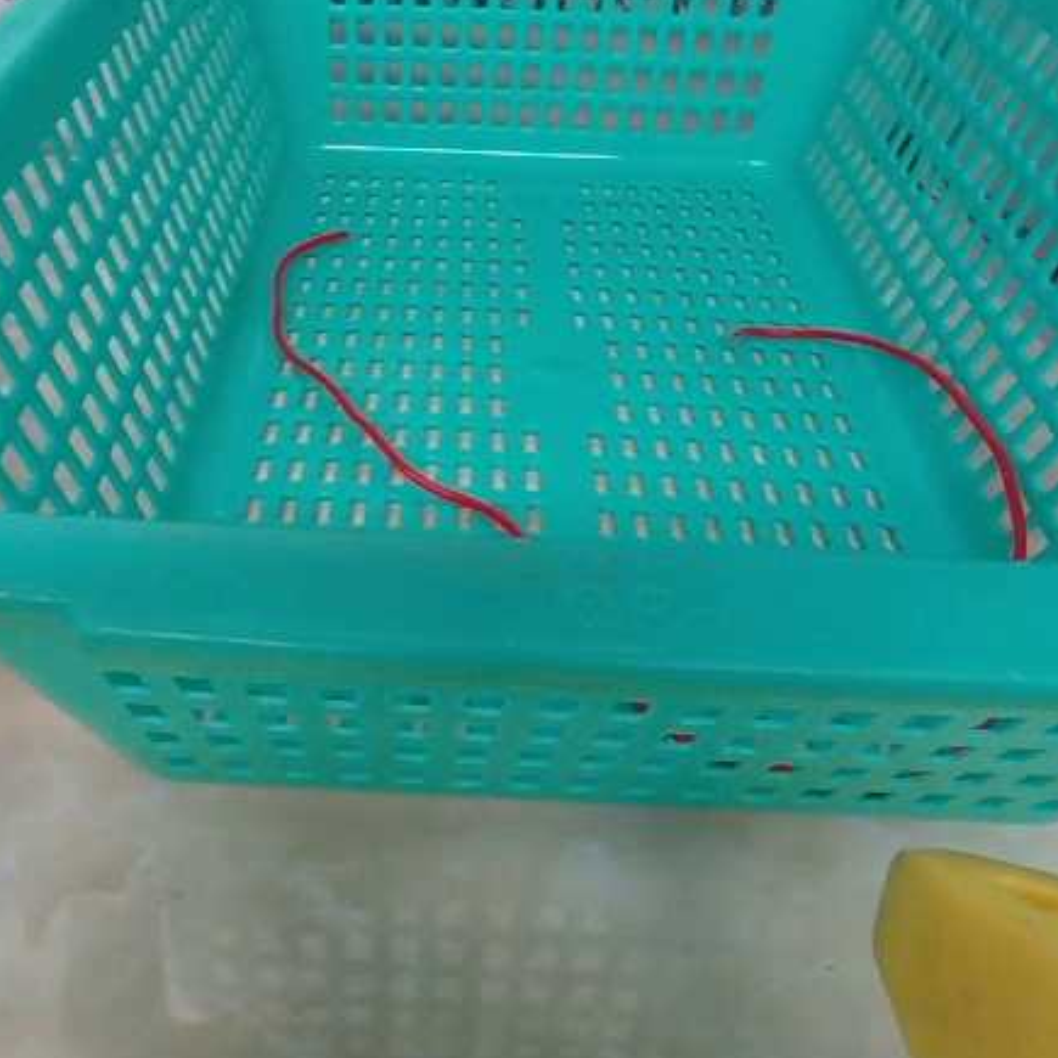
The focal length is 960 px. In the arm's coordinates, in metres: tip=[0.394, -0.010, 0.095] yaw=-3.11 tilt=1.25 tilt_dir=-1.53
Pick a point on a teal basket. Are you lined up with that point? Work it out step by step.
Teal basket: pixel (477, 589)
Going straight down, the gripper lands: below the image
Offset right in the image ≈ 0.007 m
Offset up in the image ≈ 0.023 m
Image right, in the arm's axes = (cos(yaw), sin(yaw)) = (cos(-3.11), sin(-3.11)) = (-1.000, -0.032)
Image up, in the arm's axes = (-sin(yaw), cos(yaw)) = (0.032, -1.000)
Move = offset right × image right + offset up × image up = 0.007 × (-1.000, -0.032) + 0.023 × (0.032, -1.000) = (-0.006, -0.023) m
Target = tip + move = (0.394, -0.010) + (-0.006, -0.023) = (0.388, -0.033) m
Length of the move = √((-0.006)² + (-0.023)²) = 0.024 m
Lined up (within 0.02 m)? 0.024 ≥ 0.02, so no
